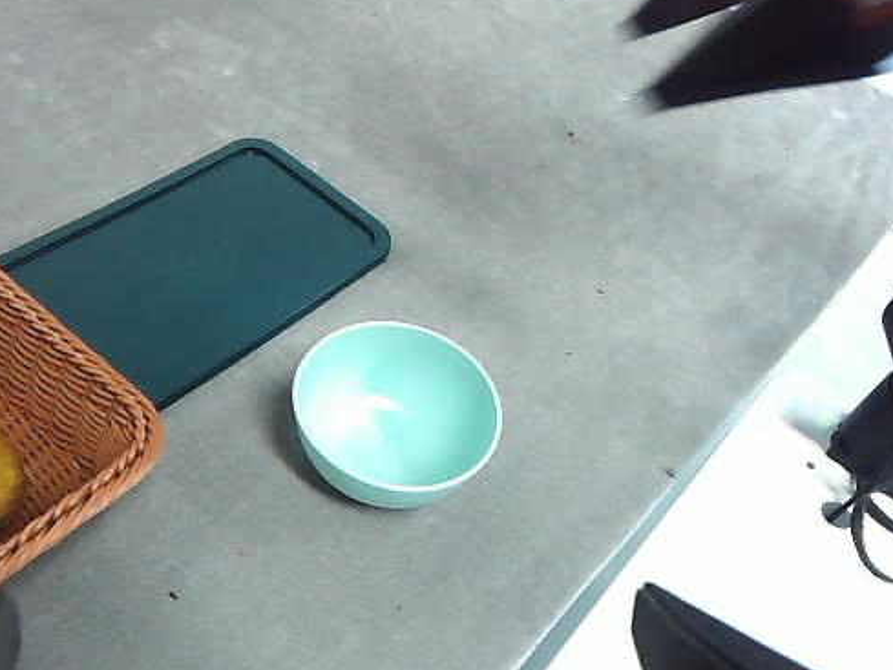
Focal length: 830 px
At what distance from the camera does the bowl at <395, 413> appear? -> 52.1 cm
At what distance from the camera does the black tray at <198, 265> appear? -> 58.0 cm
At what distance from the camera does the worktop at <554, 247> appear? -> 64.9 cm
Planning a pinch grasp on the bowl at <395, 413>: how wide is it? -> 11.8 cm
